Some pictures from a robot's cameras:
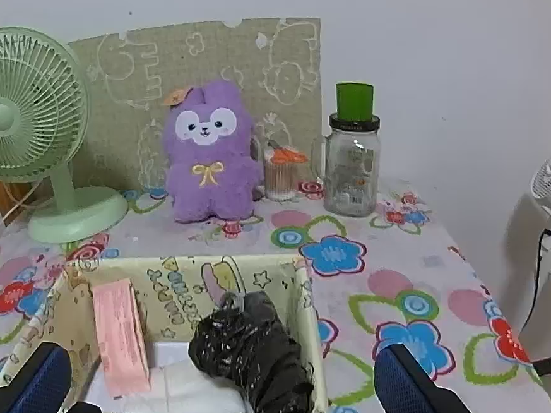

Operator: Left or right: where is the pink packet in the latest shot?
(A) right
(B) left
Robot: B
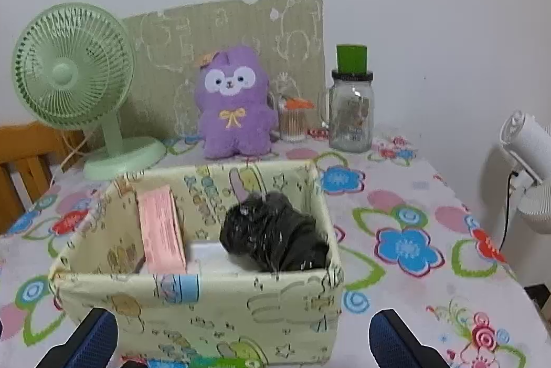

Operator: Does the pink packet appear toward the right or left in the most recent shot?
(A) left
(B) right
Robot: A
